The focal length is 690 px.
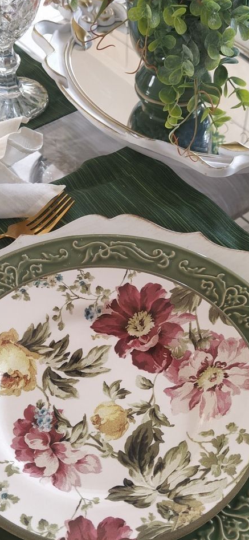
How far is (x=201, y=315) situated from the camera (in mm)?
544

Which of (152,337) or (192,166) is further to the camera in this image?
(192,166)

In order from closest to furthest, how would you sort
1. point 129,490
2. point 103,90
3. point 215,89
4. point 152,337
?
point 129,490
point 152,337
point 215,89
point 103,90

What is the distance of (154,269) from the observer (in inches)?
23.1

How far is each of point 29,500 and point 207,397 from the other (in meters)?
0.15

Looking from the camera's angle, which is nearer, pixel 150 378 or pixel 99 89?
pixel 150 378

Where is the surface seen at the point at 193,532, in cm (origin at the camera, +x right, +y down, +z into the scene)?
(4, 16, 43)

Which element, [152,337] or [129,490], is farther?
[152,337]

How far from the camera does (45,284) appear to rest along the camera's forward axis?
575 mm

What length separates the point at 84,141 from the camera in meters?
0.82

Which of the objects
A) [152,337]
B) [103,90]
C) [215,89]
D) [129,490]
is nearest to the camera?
[129,490]

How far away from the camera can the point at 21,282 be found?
1.90 feet

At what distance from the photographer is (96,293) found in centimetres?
58

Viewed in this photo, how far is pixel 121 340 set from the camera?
0.56 m

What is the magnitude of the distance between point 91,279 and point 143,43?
0.93 ft

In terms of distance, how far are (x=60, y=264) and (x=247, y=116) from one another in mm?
344

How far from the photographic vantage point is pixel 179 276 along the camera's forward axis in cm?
58

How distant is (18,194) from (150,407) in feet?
0.90

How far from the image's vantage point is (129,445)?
49 cm

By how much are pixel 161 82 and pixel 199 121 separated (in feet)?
0.19

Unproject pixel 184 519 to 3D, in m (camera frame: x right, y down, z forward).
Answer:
(0.04, 0.15, 0.43)

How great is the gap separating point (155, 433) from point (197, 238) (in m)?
0.20

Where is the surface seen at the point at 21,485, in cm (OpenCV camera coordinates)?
(-7, 14, 46)
